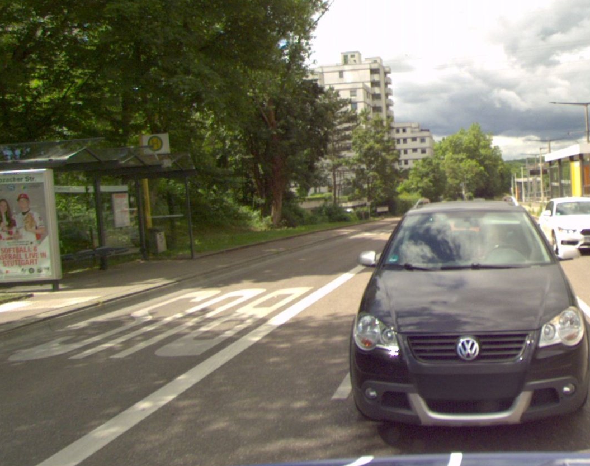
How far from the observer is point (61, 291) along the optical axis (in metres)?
11.9

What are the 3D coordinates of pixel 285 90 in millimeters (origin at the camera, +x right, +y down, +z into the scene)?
(-208, -7975, 29713)

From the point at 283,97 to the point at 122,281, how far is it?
60.1 ft

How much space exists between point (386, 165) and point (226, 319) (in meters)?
38.0

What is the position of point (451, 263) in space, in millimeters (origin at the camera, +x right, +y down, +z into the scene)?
(1578, 324, 4961)

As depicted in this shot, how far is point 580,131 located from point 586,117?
1.30 meters

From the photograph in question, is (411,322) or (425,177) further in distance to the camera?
(425,177)

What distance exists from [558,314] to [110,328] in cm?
686

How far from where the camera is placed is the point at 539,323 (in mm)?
2962

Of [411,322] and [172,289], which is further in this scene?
[172,289]

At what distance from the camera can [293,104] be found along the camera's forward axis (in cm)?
2874

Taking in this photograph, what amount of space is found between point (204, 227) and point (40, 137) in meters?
8.94

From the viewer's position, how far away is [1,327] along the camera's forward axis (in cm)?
863

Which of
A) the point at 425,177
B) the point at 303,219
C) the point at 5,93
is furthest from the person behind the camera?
the point at 425,177

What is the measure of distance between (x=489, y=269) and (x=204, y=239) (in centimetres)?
1973

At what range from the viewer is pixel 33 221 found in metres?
10.9

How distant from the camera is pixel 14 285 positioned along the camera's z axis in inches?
440

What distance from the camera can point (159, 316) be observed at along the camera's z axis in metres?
8.97

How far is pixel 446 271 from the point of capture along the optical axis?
488cm

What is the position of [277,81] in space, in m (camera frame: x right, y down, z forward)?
(-0.60, -7.95, 28.00)

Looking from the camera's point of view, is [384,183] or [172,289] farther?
[384,183]

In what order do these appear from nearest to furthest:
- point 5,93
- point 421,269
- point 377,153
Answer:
point 421,269, point 5,93, point 377,153

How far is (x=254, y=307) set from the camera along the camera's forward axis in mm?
8805
